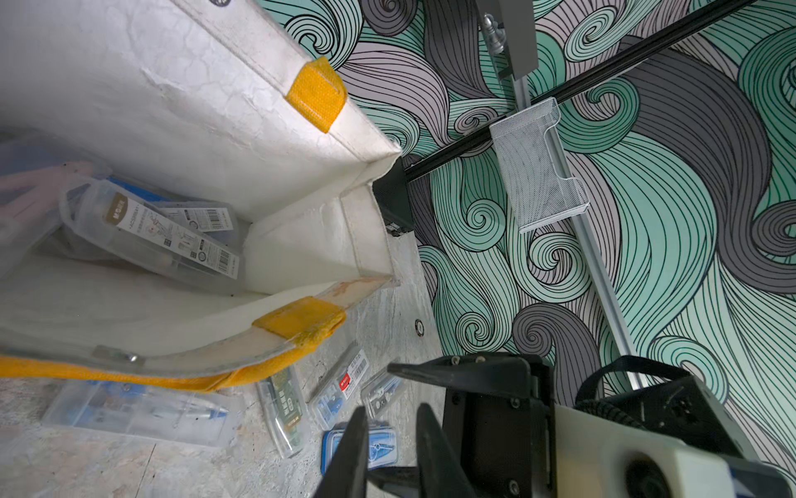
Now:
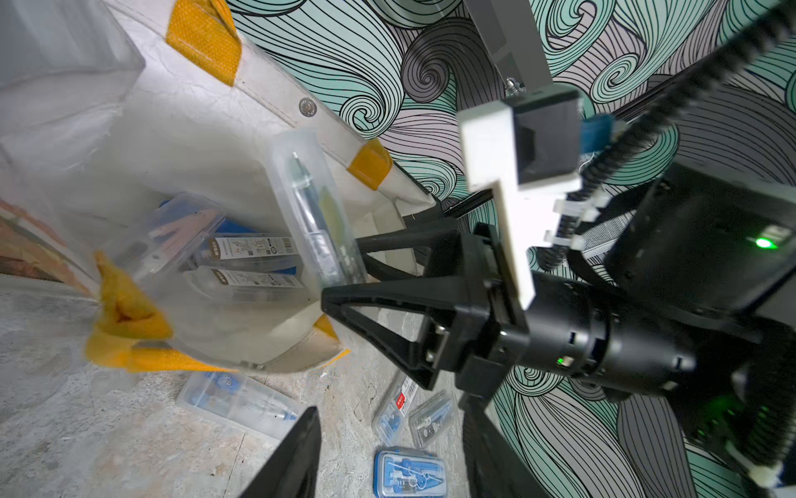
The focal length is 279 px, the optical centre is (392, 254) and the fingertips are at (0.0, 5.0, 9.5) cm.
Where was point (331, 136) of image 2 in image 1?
[257, 42]
